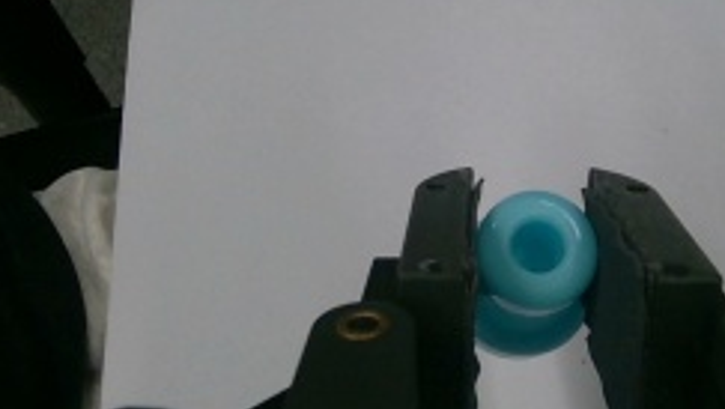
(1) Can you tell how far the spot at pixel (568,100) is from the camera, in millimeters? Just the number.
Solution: 194
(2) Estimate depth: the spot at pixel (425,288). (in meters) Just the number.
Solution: 0.075
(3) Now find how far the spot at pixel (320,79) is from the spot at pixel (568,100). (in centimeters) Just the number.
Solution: 8.2
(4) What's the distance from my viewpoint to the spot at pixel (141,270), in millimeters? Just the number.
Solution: 209
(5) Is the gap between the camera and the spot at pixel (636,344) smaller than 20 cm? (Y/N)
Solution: Y
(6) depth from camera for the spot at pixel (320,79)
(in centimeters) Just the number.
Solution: 22.0
